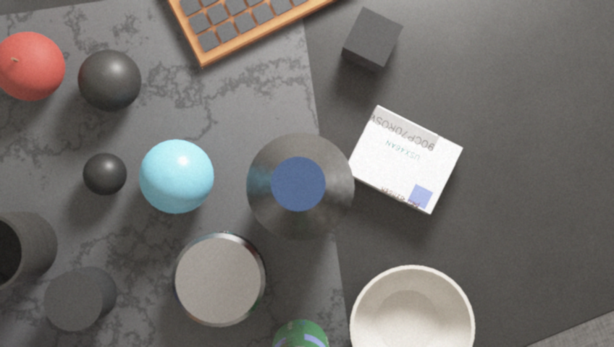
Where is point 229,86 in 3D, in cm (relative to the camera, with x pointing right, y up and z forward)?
(-7.4, 8.3, 70.9)

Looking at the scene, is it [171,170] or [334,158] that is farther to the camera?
[171,170]

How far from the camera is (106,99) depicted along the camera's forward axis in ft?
2.16

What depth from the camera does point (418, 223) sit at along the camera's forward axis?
0.71m

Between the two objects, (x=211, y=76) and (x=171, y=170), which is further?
(x=211, y=76)

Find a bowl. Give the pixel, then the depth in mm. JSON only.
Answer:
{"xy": [412, 311], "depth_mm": 700}

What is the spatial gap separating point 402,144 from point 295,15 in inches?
6.19

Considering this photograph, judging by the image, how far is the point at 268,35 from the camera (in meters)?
0.71

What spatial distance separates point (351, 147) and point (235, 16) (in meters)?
0.17

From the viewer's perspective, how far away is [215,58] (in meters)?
0.70

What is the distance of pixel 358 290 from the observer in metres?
0.70

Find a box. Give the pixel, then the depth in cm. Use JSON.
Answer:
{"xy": [403, 160], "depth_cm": 68.0}

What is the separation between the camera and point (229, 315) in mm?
667

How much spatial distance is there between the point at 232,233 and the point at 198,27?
7.69 inches

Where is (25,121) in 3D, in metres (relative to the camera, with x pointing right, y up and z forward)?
(-0.268, 0.049, 0.708)

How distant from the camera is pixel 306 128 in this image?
27.86 inches

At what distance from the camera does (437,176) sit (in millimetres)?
679

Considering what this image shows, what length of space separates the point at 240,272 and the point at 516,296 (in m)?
0.26

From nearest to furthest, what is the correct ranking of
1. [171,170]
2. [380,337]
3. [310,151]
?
[310,151] → [171,170] → [380,337]
